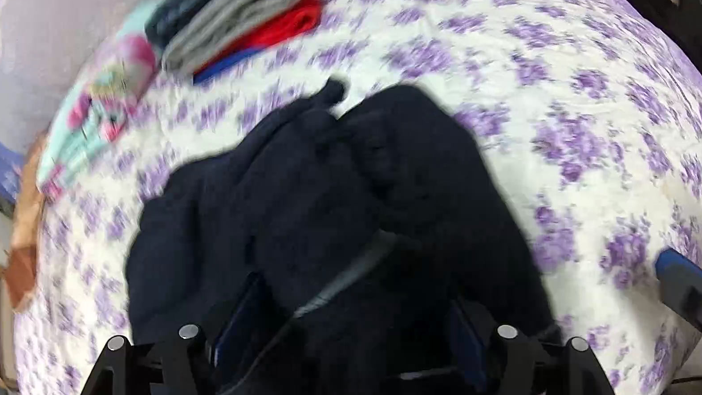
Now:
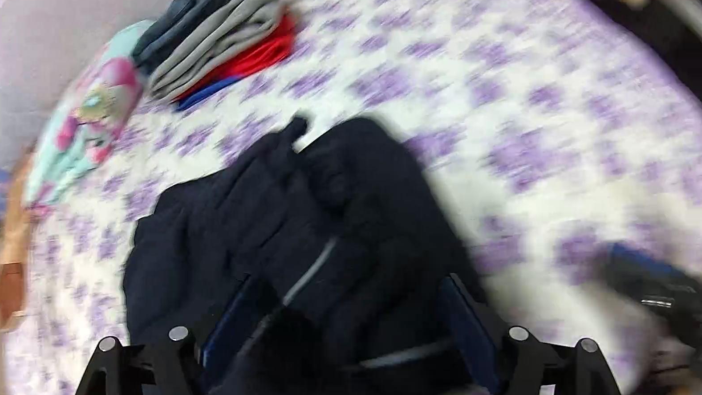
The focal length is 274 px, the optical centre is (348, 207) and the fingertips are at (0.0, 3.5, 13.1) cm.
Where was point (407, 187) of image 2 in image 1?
[455, 167]
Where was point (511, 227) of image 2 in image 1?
[560, 221]
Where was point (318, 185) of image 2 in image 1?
[361, 159]
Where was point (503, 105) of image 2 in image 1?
[547, 88]
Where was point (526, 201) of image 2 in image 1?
[574, 193]
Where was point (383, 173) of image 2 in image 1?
[426, 151]
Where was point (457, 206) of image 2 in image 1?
[507, 192]
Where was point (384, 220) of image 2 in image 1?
[429, 205]
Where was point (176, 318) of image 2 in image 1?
[186, 308]
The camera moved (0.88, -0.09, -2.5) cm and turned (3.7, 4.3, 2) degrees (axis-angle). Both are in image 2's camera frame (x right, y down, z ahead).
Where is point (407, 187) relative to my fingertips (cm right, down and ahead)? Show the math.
Match in image 1: (455, 167)
Lens distortion: too large to triangulate
Depth by eye ≈ 17.6 cm
Right of the camera = (x - centre x) * depth / focal length = (407 - 348) * 17.6 / 274 = 3.8 cm
Down from the camera = (y - centre y) * depth / focal length = (187 - 207) * 17.6 / 274 = -1.3 cm
From the fingertips = (right, down, depth) - fingertips = (3.8, -1.3, 17.6) - (0.0, 3.5, 13.1) = (3.8, -4.8, 4.5) cm
Between the fingers? no
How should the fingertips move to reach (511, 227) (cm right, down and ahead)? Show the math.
Match in image 1: (560, 221)
Lens distortion: too large to triangulate
Depth by eye ≈ 17.3 cm
Right of the camera ≈ 11.8 cm
Down from the camera ≈ 1.4 cm
From the fingertips = (right, down, depth) - fingertips = (11.8, 1.4, 17.3) - (0.0, 3.5, 13.1) = (11.8, -2.1, 4.2) cm
Between the fingers? no
